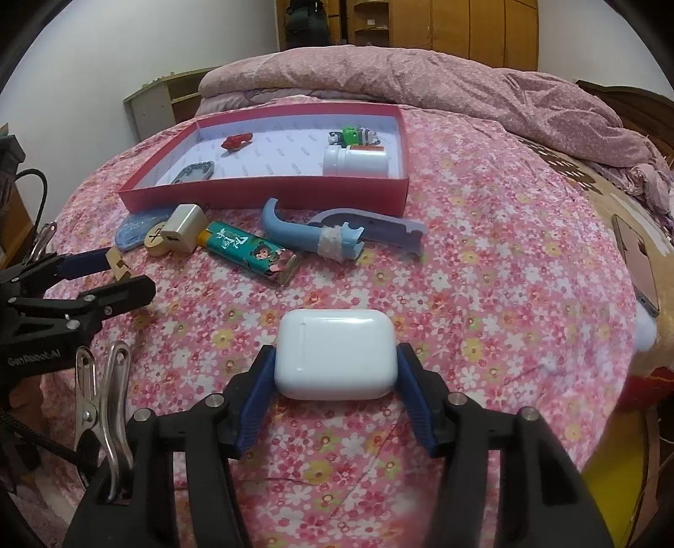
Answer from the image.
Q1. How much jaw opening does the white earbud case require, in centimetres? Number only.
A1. 5.2

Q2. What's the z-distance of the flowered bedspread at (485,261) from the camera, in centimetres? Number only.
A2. 14.7

